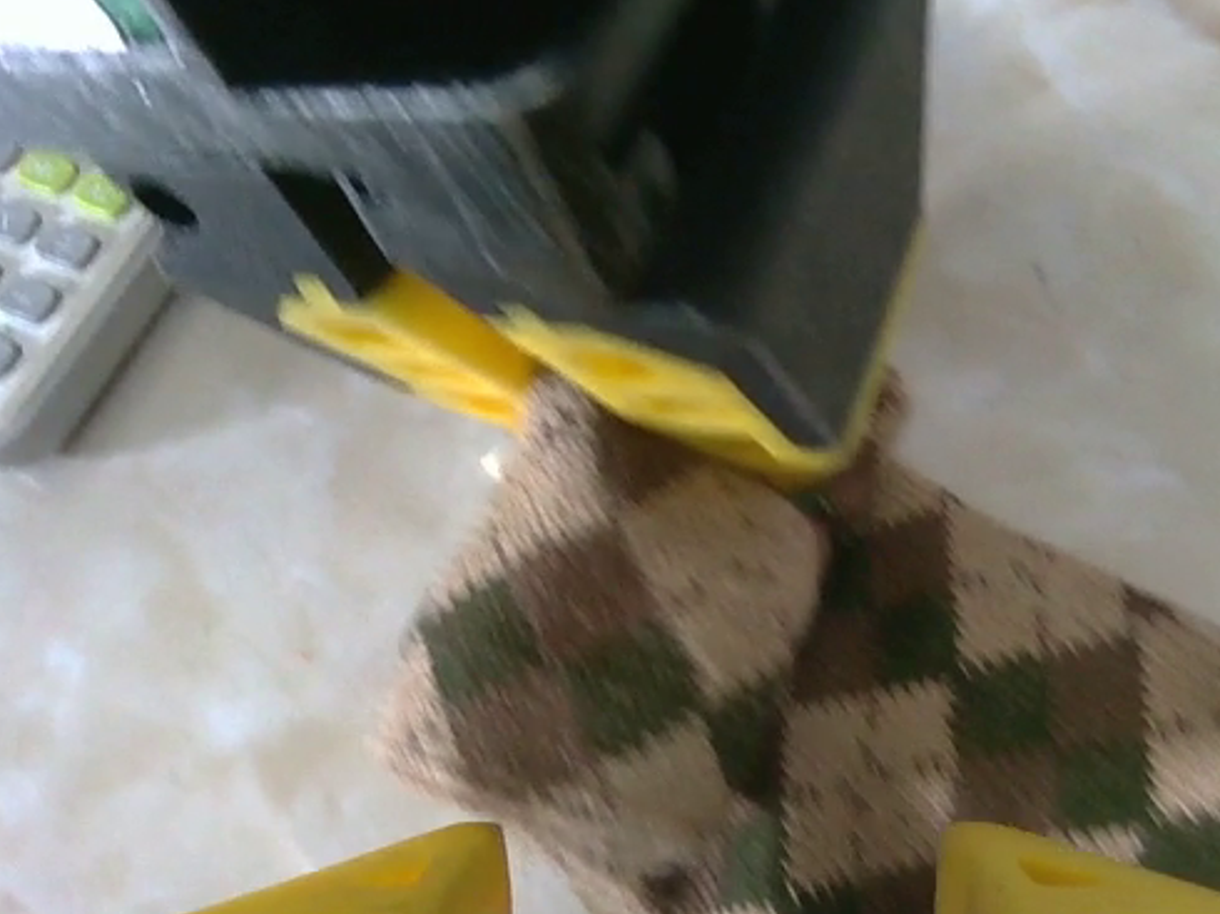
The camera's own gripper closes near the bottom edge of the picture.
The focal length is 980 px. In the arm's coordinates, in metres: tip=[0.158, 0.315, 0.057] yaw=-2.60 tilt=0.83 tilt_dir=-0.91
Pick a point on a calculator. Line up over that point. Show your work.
Calculator: pixel (46, 287)
Spot straight below the gripper: (758, 876)
Gap right in the picture ~ -0.122 m
Gap up in the picture ~ 0.094 m
Picture right, in the arm's axes = (cos(yaw), sin(yaw)) = (cos(-2.60), sin(-2.60)) = (-0.857, -0.516)
Picture up, in the arm's axes = (-sin(yaw), cos(yaw)) = (0.516, -0.857)
Move = gap right * picture right + gap up * picture up = -0.122 * (-0.857, -0.516) + 0.094 * (0.516, -0.857) = (0.153, -0.018) m
New position = tip + move = (0.158, 0.315) + (0.153, -0.018) = (0.311, 0.297) m
Length of the move = sqrt(0.153**2 + (-0.018)**2) = 0.154 m
Lined up before the move (within 0.02 m)? 0.154 >= 0.02, so no
